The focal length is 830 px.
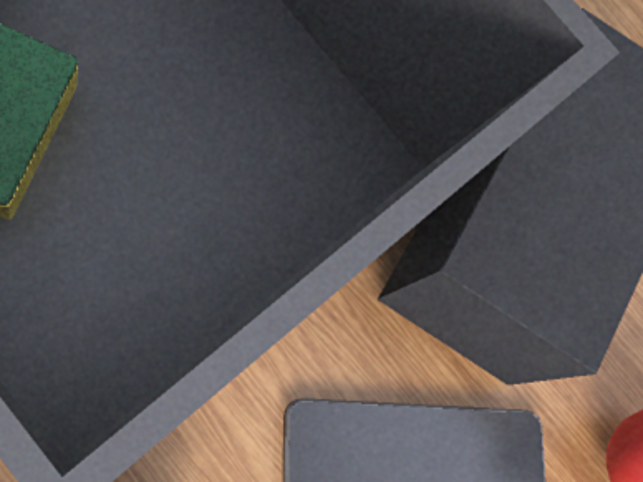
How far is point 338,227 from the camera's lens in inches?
19.73

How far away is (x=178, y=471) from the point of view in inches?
17.45

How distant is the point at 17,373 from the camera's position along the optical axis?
42.7 centimetres

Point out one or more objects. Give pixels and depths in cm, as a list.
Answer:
- phone (413,472): 47.4 cm
- box (557,224): 44.5 cm

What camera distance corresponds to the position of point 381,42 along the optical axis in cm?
47.6

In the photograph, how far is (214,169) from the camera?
0.486 meters

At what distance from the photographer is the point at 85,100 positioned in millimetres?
473
